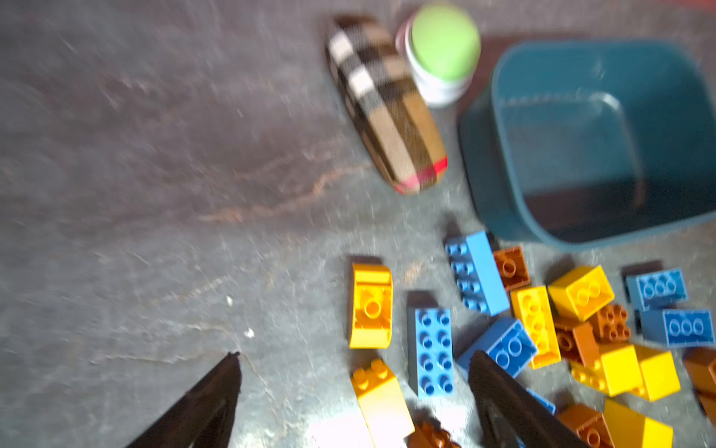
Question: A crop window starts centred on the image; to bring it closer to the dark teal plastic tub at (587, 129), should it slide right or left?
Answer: Right.

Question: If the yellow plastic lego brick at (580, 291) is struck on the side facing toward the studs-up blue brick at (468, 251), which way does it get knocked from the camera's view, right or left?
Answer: Right.

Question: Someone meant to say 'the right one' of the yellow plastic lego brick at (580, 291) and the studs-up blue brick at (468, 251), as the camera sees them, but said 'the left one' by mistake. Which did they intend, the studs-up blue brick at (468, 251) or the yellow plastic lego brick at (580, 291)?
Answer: The yellow plastic lego brick.

